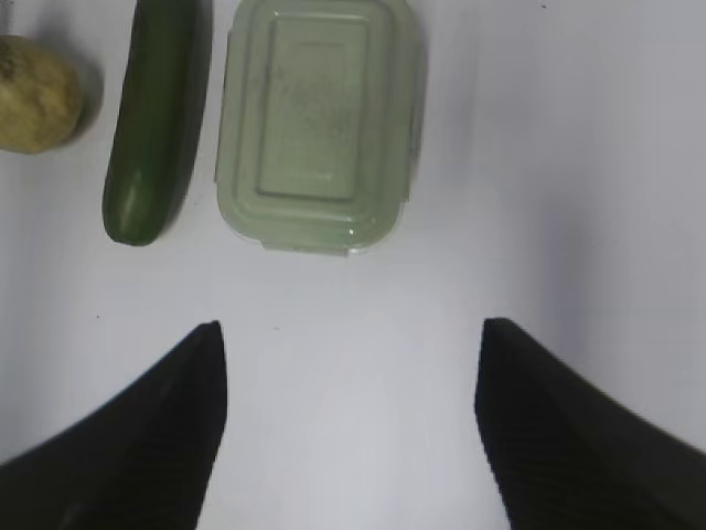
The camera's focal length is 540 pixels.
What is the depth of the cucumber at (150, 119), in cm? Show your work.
Actual span ≈ 4.9 cm
Opposite edges: (118, 113), (200, 128)
Span in pixels = √((200 − 118)² + (128 − 113)²) = 83 px
Depth = focal length × actual span ÷ span in pixels = 540 × 4.9 ÷ 83 = 31.9 cm
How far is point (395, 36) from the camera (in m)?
0.28
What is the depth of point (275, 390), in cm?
33.7
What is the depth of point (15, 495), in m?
0.06
